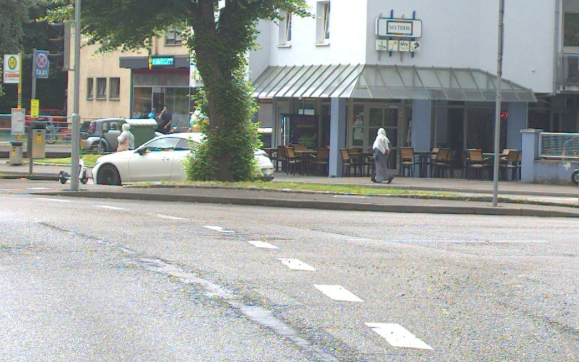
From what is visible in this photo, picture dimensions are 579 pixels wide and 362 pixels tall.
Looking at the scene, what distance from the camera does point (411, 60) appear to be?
56.7 metres

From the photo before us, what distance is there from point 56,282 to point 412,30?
40481 millimetres

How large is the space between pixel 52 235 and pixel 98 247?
190 centimetres

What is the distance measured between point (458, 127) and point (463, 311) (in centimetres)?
5076

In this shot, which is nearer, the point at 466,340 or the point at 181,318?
the point at 466,340

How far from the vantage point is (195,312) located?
1431cm

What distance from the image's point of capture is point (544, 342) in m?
13.1

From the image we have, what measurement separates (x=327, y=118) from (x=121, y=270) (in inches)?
1792

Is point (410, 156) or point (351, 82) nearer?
point (351, 82)

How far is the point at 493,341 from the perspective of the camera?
13.0 meters

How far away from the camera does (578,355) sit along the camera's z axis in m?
12.4

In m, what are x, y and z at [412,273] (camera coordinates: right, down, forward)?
(1.20, 0.90, 18.59)

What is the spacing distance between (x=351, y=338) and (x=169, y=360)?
185 cm

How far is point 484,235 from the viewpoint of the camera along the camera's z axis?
2580 centimetres

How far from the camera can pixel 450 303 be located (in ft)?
51.3

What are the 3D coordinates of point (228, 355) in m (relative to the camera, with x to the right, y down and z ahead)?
(-0.37, 1.06, 11.73)

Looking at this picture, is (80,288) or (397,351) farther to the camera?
(80,288)

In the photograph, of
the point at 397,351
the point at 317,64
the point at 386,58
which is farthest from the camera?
the point at 317,64

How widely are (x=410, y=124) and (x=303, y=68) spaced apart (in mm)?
3884

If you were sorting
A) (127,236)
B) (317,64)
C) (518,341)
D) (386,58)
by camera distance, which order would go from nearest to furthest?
(518,341), (127,236), (386,58), (317,64)

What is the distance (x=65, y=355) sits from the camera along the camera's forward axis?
11679 millimetres

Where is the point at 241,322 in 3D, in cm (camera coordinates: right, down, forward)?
(-35, 101, 1365)

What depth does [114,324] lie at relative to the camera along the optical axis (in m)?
13.4
